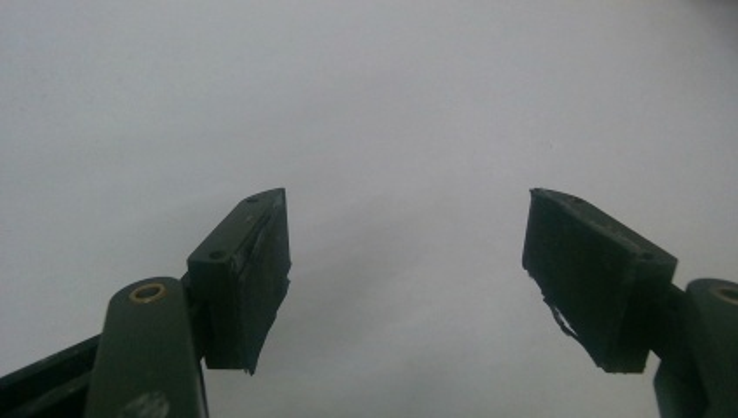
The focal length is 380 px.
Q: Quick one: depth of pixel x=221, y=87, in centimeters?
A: approx. 16.7 cm
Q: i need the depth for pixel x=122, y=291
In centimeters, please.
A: approx. 6.8 cm
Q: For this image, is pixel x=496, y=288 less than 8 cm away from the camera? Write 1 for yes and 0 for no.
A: 0
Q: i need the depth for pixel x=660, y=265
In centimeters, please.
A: approx. 6.6 cm
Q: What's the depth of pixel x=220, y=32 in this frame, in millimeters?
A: approx. 181 mm
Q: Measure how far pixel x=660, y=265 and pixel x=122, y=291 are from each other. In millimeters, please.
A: approx. 96 mm
